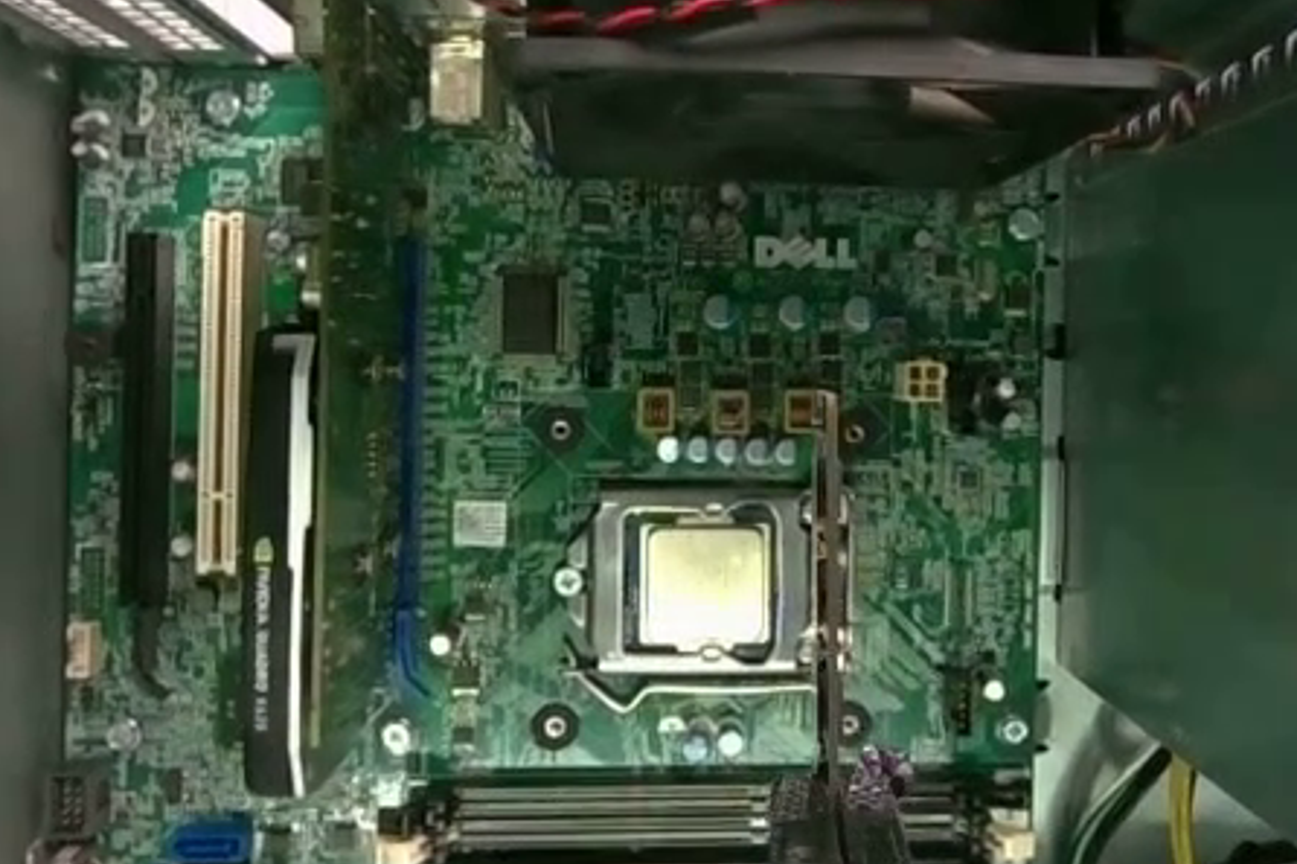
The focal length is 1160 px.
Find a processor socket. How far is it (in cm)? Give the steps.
Position in the image: (696, 571)
Endpoints: (690, 487), (690, 673)
Apparent size = 673 - 487 = 186 px
Actual size: about 4.7 cm
Distance from the camera = focal length * actual size / apparent size = 1160 * 4.7 / 186 = 29.3 cm
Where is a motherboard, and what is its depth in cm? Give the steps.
Position in the image: (446, 426)
Endpoints: (73, 509), (1037, 562)
Apparent size = sqrt((1037 - 73)^2 + (562 - 509)^2) = 965 px
Actual size: about 24.4 cm
Distance from the camera = focal length * actual size / apparent size = 1160 * 24.4 / 965 = 29.3 cm
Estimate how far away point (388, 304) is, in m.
0.261
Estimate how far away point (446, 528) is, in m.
0.291
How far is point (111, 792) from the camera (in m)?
0.282
